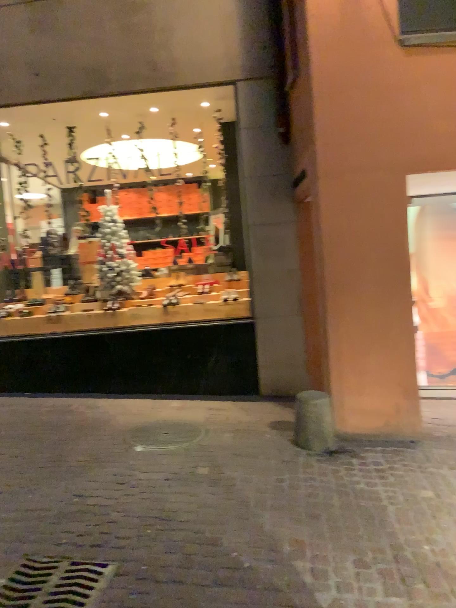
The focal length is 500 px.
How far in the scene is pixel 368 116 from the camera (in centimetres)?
410

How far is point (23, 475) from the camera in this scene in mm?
3441

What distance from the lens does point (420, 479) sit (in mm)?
3402

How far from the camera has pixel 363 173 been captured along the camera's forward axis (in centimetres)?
412

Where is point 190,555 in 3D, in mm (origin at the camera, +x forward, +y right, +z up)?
(2523, -185, -1294)

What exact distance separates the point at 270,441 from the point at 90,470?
1443 millimetres

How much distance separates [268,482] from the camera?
11.0ft

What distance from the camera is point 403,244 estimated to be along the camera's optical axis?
13.6 feet

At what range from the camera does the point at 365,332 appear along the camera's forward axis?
4.18 meters

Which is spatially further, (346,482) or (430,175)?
(430,175)

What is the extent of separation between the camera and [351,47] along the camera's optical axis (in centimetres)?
407

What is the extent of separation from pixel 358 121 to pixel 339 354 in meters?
1.92

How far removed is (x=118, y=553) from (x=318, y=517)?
3.70 feet

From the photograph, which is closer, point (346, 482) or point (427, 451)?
point (346, 482)

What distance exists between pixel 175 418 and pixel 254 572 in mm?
2419

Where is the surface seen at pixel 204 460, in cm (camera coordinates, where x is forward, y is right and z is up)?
(372, -17, -121)

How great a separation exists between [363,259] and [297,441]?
1.60 metres

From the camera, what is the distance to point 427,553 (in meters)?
2.56

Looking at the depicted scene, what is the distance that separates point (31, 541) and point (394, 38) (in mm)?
4360

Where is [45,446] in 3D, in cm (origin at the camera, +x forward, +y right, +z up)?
(395, -143, -117)
